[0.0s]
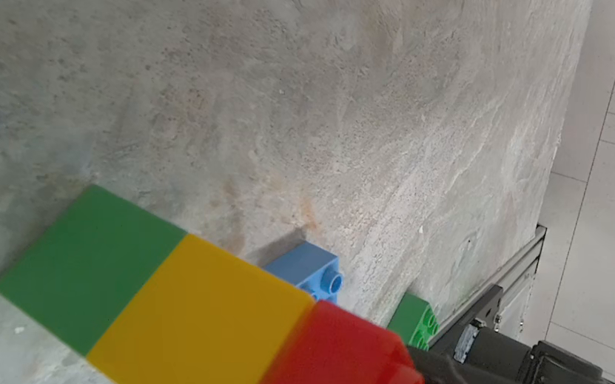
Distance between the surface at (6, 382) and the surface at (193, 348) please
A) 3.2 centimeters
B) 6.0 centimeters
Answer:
B
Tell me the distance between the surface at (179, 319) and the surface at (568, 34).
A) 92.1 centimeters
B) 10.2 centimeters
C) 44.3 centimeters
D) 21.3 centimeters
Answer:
C
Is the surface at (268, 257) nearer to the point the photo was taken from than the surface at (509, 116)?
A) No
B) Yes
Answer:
B
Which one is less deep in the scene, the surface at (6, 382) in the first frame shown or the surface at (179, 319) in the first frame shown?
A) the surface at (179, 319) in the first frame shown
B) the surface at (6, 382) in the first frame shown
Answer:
A
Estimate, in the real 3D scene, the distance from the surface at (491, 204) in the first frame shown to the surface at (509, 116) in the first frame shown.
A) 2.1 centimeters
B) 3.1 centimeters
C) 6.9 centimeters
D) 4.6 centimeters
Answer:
C
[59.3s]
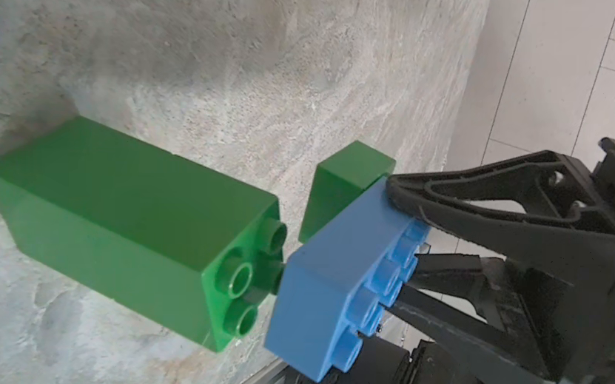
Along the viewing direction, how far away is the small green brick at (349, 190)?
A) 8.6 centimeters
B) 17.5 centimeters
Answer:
B
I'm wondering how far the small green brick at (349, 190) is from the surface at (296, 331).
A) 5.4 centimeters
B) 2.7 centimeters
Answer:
A
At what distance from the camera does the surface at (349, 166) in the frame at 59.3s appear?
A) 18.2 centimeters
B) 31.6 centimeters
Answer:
A
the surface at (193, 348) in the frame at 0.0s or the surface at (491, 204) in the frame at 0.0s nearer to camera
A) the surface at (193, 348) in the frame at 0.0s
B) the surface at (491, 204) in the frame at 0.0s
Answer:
A
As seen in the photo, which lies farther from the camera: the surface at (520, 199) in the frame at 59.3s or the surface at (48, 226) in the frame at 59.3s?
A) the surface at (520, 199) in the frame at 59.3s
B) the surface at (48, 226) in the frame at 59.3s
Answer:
A
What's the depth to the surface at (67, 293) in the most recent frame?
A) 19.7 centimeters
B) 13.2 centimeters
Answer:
A
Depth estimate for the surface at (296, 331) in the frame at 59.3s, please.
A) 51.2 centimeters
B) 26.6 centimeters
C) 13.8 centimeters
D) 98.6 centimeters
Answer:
C
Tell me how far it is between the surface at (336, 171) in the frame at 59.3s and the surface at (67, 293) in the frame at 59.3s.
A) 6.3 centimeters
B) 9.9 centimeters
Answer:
B
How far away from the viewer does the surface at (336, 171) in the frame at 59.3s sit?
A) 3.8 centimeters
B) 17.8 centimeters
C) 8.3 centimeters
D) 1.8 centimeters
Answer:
B
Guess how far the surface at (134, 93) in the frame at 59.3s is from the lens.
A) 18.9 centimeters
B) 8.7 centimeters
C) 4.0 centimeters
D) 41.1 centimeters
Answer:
A
